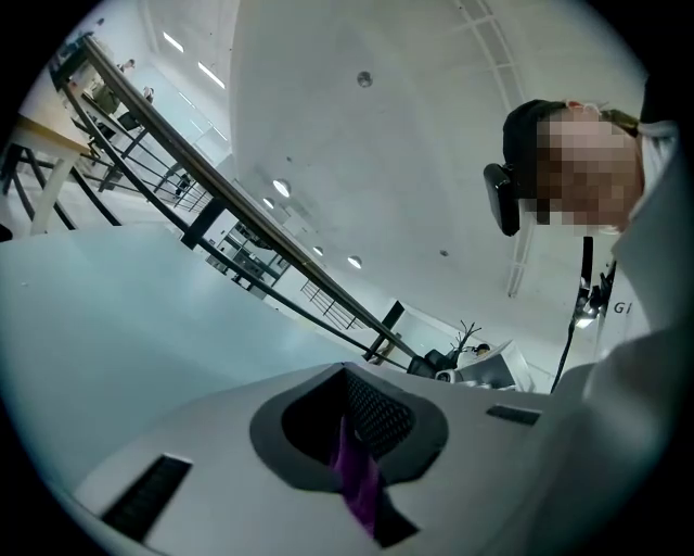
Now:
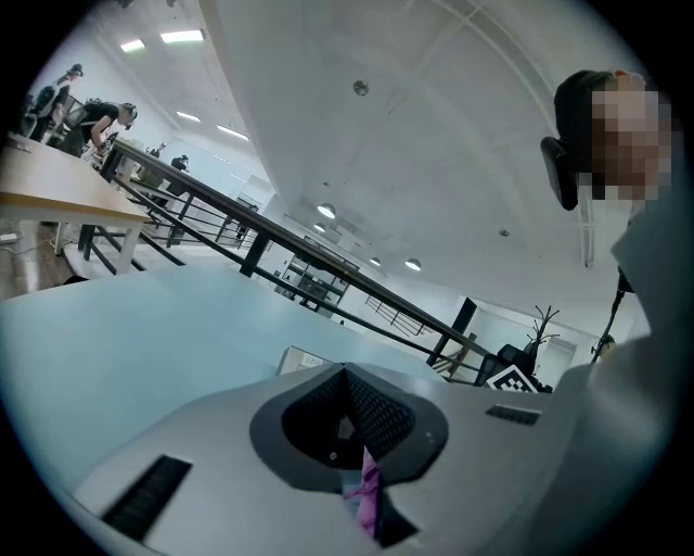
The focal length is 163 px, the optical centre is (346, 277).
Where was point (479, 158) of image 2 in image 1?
[443, 182]
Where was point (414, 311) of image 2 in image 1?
[360, 310]
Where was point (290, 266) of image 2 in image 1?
[227, 237]
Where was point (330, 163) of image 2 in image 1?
[300, 140]
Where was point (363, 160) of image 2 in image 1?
[335, 148]
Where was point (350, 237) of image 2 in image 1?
[298, 220]
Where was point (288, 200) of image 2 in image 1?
[243, 165]
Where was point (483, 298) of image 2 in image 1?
[413, 304]
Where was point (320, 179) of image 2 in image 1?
[284, 153]
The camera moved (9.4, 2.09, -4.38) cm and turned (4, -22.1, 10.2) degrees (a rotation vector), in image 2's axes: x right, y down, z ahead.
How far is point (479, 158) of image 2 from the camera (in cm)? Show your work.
In image 1: (443, 182)
Lens distortion: too large to triangulate
Depth ≈ 178.0 cm
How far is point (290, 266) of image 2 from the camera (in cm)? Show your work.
In image 1: (227, 237)
Lens distortion: too large to triangulate
Depth ≈ 705.4 cm
